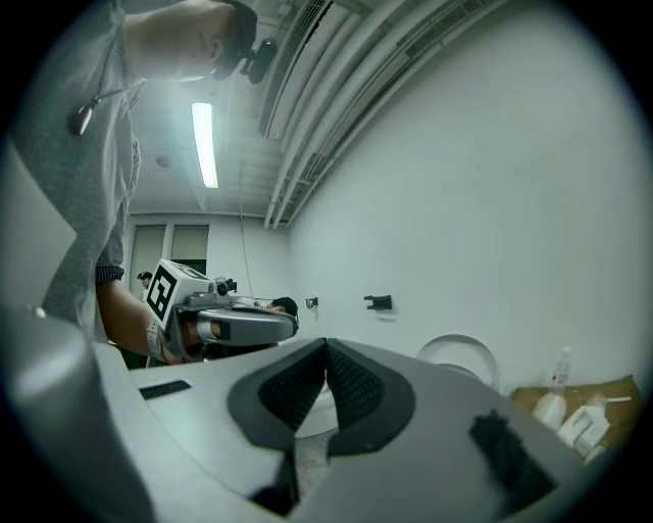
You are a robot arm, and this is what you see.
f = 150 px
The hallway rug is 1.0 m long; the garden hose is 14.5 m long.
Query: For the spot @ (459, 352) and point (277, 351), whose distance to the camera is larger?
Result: spot @ (459, 352)
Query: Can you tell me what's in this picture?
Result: A fisheye view past a gripper's dark jaws shows a person in a grey top holding a device with a black-and-white marker, in a white-walled room with pipes overhead and bottles off to one side.
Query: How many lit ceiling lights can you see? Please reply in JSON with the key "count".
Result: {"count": 1}
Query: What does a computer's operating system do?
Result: It manages the computer's hardware and lets other programs run on it.
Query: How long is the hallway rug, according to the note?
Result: 1.0 m
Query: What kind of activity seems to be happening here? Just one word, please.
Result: Demonstration
